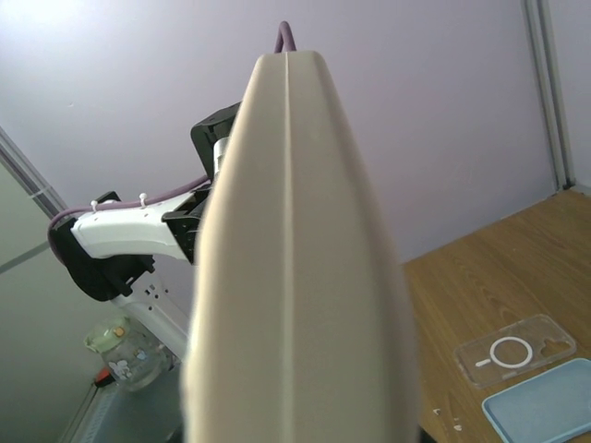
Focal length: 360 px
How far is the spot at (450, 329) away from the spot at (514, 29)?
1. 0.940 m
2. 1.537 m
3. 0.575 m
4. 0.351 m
3
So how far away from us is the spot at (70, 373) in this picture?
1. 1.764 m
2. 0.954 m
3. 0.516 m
2
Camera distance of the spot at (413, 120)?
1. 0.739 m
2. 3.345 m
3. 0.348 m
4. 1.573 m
1
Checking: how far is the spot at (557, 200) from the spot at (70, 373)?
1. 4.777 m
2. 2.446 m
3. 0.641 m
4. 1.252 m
4
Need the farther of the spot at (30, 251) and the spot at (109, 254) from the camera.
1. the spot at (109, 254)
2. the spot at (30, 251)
2
